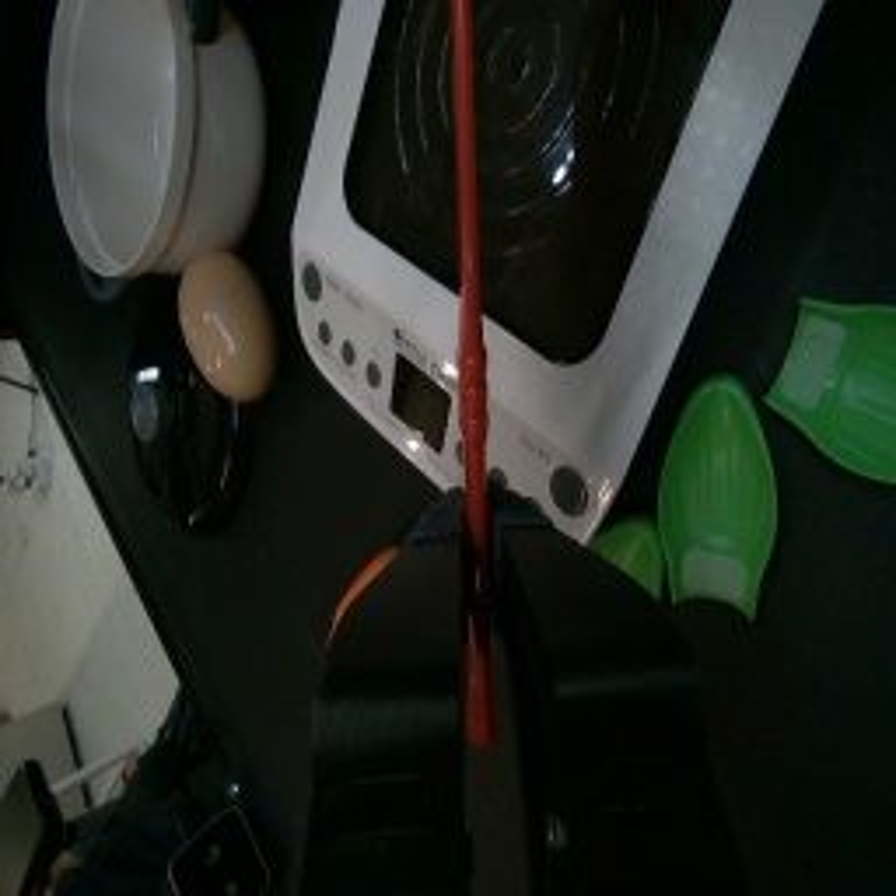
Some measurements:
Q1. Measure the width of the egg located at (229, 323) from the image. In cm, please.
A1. 3.8

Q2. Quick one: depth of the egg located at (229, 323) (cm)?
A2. 25.2

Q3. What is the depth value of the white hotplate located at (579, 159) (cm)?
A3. 16.0

